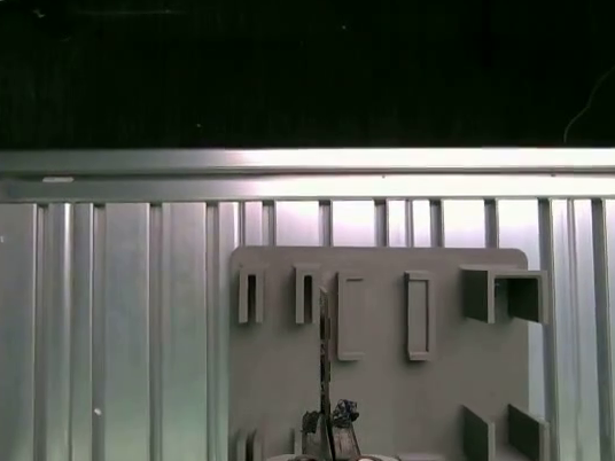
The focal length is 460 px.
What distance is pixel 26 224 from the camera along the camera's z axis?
31.0cm

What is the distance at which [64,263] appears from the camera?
31.0 centimetres

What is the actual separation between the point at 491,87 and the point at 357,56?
1.150 feet

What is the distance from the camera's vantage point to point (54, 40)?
3.662 feet

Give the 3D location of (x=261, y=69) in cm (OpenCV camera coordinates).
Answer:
(-11.6, -40.2, 113.9)

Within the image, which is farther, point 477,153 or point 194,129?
point 194,129

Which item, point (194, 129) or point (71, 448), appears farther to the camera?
point (194, 129)

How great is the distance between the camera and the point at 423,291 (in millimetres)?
306

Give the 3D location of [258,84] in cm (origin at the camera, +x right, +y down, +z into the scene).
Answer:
(-12.2, -36.4, 113.6)

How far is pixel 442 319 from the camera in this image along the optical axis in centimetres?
31.5

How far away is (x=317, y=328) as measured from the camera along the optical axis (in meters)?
0.310

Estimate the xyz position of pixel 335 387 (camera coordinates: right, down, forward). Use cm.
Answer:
(1.9, 10.7, 30.8)

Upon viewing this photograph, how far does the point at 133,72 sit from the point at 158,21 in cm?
14.7

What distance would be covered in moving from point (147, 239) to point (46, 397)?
0.129 m

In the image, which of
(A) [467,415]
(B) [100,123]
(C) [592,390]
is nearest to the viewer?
(A) [467,415]

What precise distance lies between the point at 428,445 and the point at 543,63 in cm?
117.0

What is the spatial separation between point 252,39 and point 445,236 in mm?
981

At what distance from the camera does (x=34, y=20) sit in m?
1.116

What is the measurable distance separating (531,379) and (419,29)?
105.7 cm

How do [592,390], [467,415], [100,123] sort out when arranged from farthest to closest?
1. [100,123]
2. [592,390]
3. [467,415]

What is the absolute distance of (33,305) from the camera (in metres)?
0.307

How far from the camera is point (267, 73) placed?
113.9 cm

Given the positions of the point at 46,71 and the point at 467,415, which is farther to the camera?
the point at 46,71
